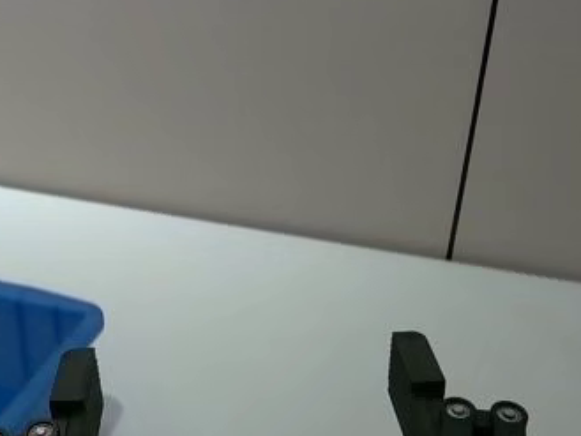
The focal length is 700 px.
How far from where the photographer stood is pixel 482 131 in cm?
54.2

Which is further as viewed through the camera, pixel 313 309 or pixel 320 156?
pixel 320 156

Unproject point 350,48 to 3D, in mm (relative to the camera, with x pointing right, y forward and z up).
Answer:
(46, 535, 131)

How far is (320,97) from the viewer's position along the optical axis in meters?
0.558

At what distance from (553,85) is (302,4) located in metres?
0.192

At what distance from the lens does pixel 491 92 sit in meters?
0.528

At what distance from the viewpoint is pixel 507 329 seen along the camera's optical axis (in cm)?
51.0

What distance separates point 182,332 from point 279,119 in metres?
0.198

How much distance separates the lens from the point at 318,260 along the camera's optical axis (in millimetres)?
576

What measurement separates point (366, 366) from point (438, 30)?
24.7 cm

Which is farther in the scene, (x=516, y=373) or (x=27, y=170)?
(x=27, y=170)

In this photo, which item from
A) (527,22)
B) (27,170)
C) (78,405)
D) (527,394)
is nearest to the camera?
(78,405)

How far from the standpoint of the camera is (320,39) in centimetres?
53.7

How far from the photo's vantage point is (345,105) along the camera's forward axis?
1.825 ft

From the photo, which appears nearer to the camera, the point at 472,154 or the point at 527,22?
the point at 527,22

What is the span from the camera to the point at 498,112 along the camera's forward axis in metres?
0.533

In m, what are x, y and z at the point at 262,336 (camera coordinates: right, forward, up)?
(-0.020, 0.480, -0.080)

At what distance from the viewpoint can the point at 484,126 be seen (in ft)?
1.771

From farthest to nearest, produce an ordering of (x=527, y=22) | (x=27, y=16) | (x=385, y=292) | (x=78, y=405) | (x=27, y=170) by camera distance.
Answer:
(x=27, y=170), (x=27, y=16), (x=385, y=292), (x=527, y=22), (x=78, y=405)

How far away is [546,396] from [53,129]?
0.454 metres

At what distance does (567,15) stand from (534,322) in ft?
0.713

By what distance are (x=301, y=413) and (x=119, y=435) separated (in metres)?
0.106

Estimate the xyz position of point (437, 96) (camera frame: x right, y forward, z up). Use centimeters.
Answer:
(11.1, 53.7, 9.3)
